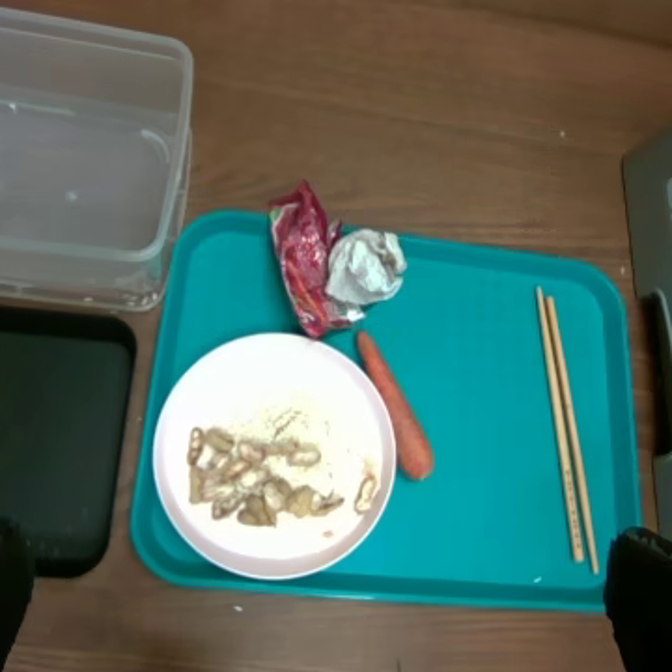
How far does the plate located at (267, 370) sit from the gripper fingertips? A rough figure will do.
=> 40 centimetres.
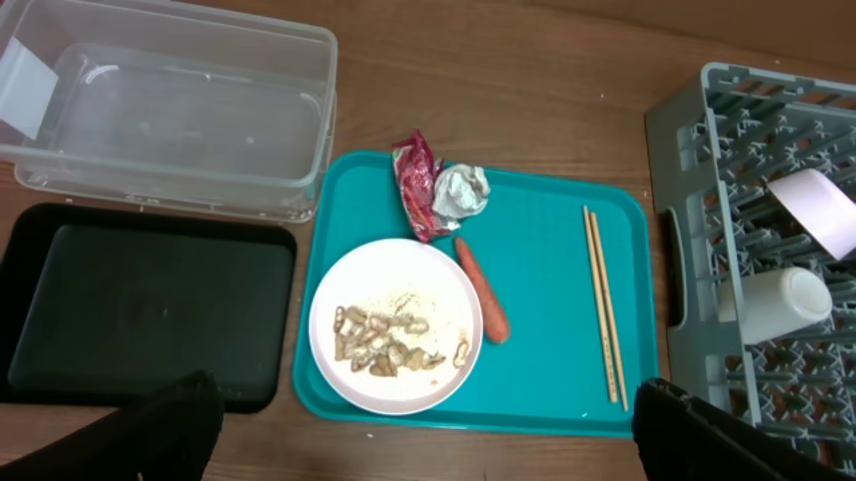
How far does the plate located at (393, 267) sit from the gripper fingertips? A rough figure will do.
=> 40 centimetres.
